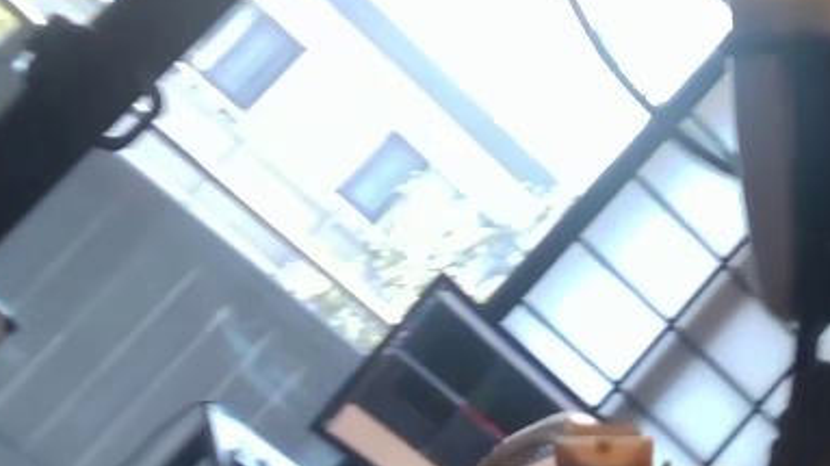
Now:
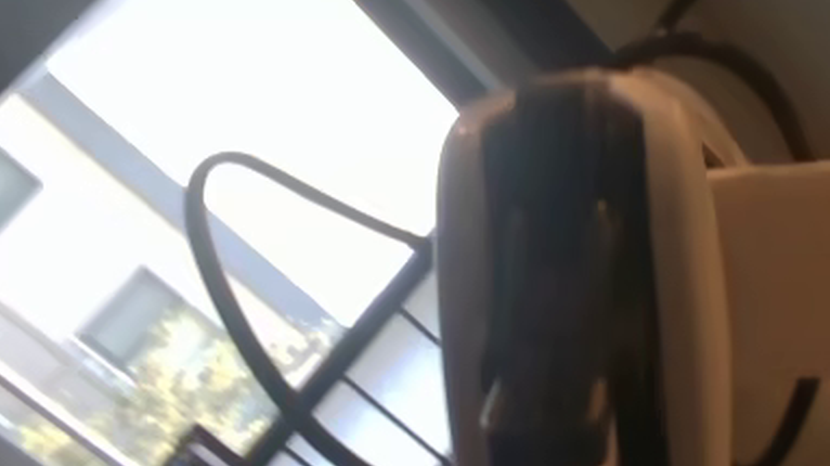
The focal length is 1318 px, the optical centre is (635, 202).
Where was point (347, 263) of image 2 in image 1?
[583, 133]
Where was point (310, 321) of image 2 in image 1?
[545, 189]
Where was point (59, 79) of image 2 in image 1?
out of view
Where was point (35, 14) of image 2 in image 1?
out of view
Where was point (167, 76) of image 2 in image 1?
out of view
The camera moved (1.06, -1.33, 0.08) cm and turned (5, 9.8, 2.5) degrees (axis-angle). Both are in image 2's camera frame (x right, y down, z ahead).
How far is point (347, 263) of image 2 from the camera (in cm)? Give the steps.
Same point in image 1: (583, 133)
Lens distortion: small
With the camera's turn undone = (583, 133) rotated by (-5, -9.8, -2.5) degrees = (353, 255)
Parallax in y = 255 - 263 = -8 px, too small to triangulate
Depth ≈ 318.4 cm
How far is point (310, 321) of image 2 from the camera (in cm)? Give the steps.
Same point in image 1: (545, 189)
Lens distortion: small
With the camera's turn undone = (545, 189) rotated by (-5, -9.8, -2.5) degrees = (315, 315)
Parallax in y = 315 - 321 = -6 px, too small to triangulate
Depth ≈ 314.0 cm
